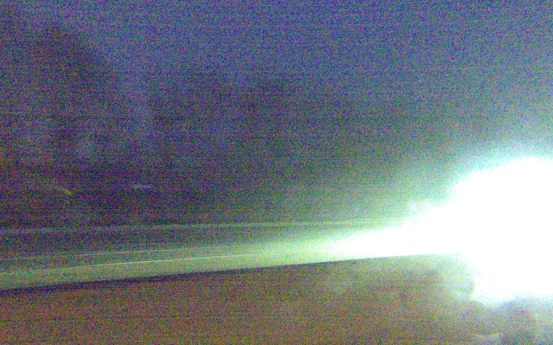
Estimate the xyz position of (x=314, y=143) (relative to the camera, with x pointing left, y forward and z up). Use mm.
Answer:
(-4754, 48649, 3346)

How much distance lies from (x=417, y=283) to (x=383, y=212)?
43458mm

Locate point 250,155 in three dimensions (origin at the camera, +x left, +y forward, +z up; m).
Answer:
(2.76, 41.14, 1.66)

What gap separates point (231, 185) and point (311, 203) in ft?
29.2

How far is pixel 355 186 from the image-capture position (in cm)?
4988

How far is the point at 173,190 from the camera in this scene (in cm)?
3610

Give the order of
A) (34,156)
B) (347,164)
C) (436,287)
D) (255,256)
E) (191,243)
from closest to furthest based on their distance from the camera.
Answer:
(436,287) < (255,256) < (191,243) < (34,156) < (347,164)

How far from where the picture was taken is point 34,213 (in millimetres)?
27301

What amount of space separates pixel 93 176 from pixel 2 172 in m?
6.55

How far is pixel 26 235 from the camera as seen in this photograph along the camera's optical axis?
24355 millimetres

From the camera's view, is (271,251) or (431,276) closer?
(431,276)

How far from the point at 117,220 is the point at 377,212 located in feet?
94.9

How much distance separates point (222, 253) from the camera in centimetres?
1463

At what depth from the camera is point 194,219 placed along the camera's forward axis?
3300 centimetres

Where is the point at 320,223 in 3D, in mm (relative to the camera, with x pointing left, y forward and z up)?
(-4171, 37258, -4691)

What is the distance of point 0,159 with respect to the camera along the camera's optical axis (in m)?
31.1

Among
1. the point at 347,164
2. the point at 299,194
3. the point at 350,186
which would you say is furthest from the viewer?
the point at 350,186

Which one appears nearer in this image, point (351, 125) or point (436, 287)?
point (436, 287)

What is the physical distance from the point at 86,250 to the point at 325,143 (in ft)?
119

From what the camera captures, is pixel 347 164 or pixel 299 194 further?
pixel 347 164

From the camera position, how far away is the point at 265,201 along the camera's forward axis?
39454mm

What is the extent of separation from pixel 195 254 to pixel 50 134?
27.7m

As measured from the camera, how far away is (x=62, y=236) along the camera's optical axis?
82.6 ft
